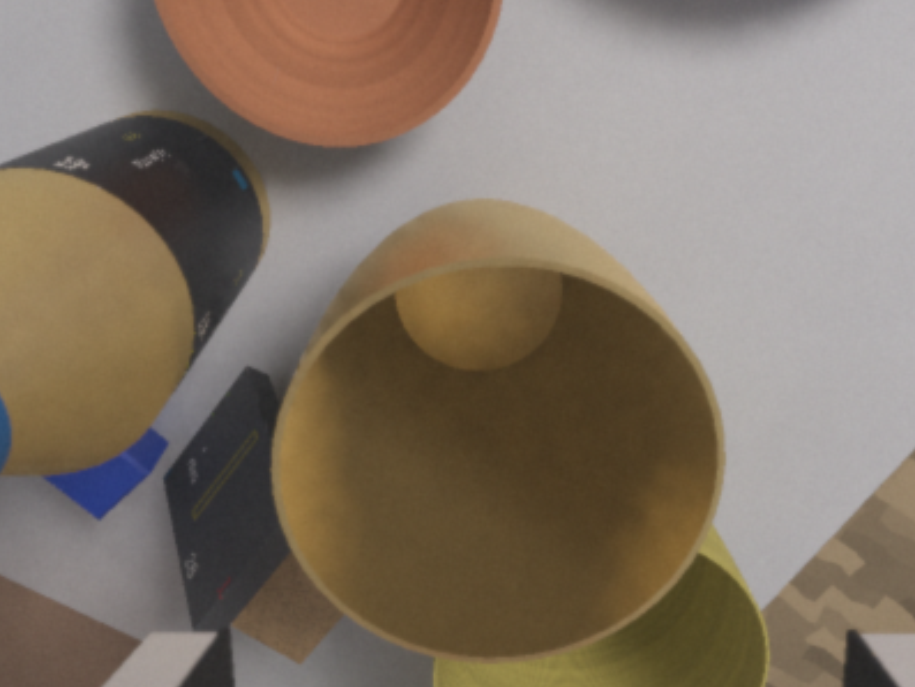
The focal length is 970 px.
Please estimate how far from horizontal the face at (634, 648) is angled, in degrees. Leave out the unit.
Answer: 86
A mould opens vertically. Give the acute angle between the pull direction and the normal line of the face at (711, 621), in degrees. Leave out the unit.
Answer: 88
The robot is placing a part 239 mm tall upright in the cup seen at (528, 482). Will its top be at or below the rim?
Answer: No.
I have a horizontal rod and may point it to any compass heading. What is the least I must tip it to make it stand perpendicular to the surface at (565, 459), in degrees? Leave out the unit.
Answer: 8
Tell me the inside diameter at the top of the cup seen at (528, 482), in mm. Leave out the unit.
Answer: 90
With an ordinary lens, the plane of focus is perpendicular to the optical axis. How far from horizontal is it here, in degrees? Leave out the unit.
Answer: 19
